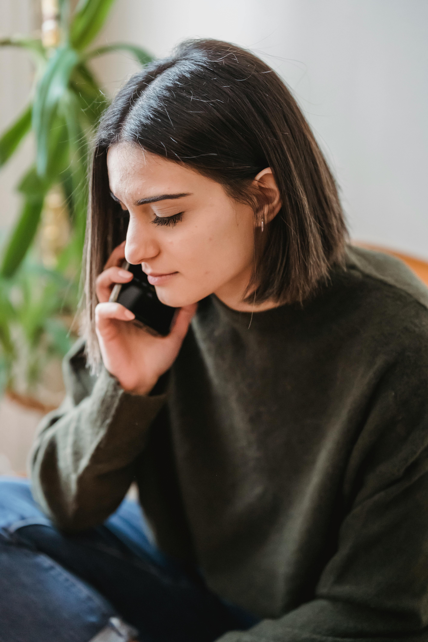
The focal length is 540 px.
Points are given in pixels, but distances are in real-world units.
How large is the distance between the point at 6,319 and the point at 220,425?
0.78 m

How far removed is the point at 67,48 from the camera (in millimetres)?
1134

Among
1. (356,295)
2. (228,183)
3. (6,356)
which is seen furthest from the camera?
(6,356)

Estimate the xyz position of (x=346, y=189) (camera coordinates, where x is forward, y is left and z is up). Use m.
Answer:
(1.31, -0.33, 0.32)

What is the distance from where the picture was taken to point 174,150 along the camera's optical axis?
603mm

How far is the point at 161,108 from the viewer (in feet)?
2.01

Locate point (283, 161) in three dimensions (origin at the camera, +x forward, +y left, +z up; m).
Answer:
(0.65, -0.08, 0.19)

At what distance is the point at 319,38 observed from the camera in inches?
49.3

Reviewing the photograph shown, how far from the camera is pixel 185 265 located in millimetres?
669

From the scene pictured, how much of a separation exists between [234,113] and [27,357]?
1.17m

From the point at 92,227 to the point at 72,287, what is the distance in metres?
0.61

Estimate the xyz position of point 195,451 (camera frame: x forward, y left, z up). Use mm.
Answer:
(937, 33, -229)

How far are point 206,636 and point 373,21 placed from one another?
126 centimetres

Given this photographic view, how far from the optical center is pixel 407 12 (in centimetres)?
111

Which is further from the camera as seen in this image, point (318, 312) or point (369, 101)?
point (369, 101)

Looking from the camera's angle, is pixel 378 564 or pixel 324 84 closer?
pixel 378 564

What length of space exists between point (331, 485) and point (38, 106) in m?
0.91

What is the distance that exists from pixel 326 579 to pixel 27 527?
0.50 m

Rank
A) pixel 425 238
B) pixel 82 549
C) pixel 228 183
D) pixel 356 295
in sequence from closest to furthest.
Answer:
pixel 228 183 < pixel 356 295 < pixel 82 549 < pixel 425 238

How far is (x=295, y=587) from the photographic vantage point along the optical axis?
850 millimetres

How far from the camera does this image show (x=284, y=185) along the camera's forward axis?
2.15 feet

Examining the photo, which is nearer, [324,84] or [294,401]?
[294,401]

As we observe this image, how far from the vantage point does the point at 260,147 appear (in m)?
0.64
